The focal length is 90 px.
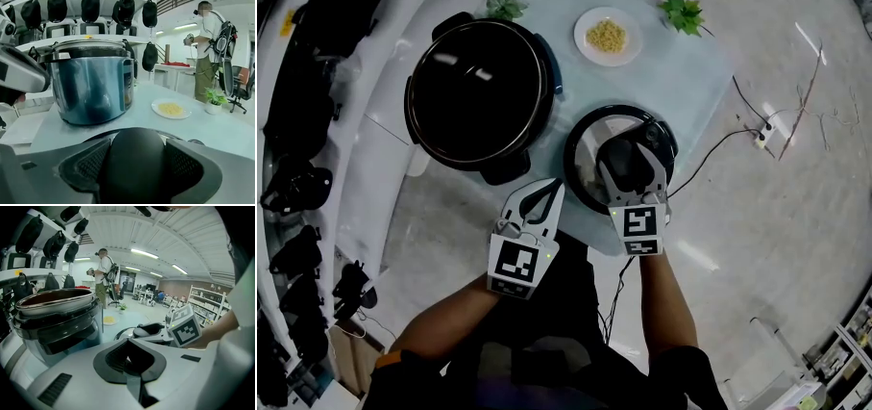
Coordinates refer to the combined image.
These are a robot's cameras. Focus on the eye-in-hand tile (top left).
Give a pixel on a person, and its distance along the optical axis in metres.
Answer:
[209,49], 0.725 metres

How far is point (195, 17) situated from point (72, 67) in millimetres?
4786

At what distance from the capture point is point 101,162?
0.10 metres

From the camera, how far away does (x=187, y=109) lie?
1.033 ft

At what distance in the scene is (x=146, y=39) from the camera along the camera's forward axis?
2.394 feet

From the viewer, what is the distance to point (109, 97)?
216mm

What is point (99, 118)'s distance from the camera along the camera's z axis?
0.748 ft

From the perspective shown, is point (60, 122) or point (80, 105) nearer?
point (80, 105)

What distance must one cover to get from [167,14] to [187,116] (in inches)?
202.38

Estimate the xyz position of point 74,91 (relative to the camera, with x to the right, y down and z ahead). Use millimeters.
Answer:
(-113, -21, 185)

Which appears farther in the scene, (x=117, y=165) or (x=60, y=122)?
(x=60, y=122)

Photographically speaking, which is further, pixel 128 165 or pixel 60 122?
pixel 60 122

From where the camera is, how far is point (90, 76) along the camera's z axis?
178mm

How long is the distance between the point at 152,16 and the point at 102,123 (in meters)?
0.90

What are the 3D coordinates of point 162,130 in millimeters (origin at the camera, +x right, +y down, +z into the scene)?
(92, 76, 233)

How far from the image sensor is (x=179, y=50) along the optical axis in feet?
11.75

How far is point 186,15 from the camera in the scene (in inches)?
95.56

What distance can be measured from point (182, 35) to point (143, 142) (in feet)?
16.76
